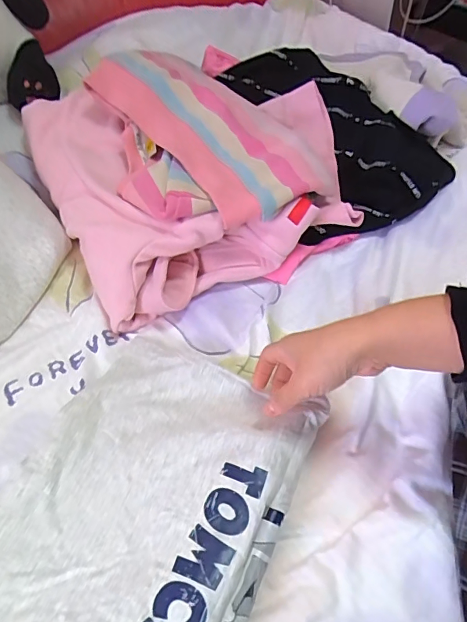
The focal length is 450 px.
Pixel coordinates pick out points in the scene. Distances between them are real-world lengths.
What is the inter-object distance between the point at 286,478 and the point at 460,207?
18.55 inches

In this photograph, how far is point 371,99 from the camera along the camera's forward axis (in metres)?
0.716

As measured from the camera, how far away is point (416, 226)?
0.615 meters

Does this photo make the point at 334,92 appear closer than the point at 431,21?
Yes

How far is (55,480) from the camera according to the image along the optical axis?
1.374 ft

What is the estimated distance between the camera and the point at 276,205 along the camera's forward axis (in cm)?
51.7

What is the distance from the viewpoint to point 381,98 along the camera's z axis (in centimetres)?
72.0

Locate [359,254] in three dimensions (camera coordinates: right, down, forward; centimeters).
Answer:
(16.9, -7.6, 60.3)

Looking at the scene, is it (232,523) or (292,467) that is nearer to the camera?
(232,523)

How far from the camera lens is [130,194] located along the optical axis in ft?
1.812

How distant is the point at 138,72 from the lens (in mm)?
603

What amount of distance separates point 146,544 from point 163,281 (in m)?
0.281

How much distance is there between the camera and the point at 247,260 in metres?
0.573

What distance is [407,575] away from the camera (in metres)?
0.361

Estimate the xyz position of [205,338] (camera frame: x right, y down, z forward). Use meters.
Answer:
(-0.033, 0.033, 0.538)

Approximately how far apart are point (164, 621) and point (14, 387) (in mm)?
305

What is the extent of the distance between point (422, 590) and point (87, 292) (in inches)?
18.86

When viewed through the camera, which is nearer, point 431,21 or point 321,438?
point 321,438

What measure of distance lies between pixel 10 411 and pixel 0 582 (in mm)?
170

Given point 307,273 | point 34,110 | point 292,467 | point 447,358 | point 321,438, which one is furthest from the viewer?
point 34,110

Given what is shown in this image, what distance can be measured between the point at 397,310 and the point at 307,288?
0.804 ft

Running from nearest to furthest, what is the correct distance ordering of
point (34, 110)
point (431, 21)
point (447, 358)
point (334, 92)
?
1. point (447, 358)
2. point (34, 110)
3. point (334, 92)
4. point (431, 21)

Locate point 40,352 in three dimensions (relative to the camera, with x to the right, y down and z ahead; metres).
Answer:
(-0.229, 0.049, 0.537)
